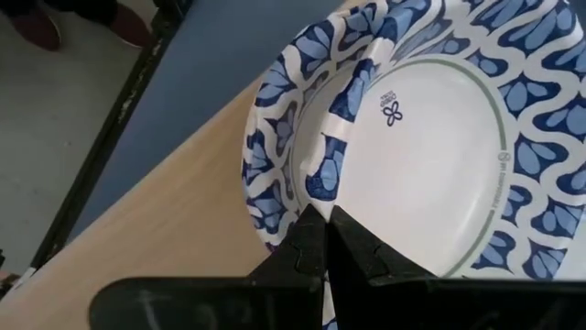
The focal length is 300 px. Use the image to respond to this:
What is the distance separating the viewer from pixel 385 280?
2.17 inches

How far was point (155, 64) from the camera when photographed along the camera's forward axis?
0.983ft

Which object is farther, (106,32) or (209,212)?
(106,32)

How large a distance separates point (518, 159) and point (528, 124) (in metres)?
0.021

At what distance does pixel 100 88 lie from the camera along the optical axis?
1.011 m

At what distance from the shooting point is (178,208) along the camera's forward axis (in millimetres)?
181

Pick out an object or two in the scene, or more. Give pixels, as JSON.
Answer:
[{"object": "patterned white bowl", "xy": [430, 137]}]

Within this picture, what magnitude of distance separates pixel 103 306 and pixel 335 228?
0.059 metres

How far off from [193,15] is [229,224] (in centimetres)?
23.3

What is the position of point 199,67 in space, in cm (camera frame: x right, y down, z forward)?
(-10.1, -10.5, 31.1)

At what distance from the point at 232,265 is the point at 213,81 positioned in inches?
8.04

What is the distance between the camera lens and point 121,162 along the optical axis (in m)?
0.300

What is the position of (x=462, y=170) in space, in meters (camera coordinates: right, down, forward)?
(0.098, 0.002, 0.170)

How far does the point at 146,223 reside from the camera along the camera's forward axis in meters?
0.178

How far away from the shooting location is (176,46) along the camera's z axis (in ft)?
0.993

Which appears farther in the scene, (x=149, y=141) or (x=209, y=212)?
(x=149, y=141)

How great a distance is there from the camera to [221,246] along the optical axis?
19.1cm

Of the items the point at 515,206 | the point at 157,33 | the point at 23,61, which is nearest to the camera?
the point at 515,206
